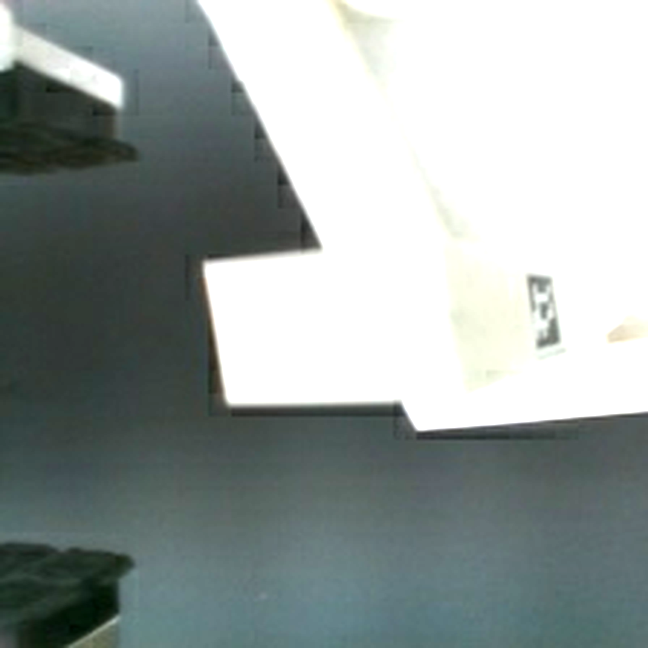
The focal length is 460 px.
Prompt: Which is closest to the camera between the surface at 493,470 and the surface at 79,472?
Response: surface at 493,470

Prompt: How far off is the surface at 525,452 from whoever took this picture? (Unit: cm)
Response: 23.3

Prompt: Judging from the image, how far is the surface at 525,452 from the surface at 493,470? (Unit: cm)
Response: 1.4

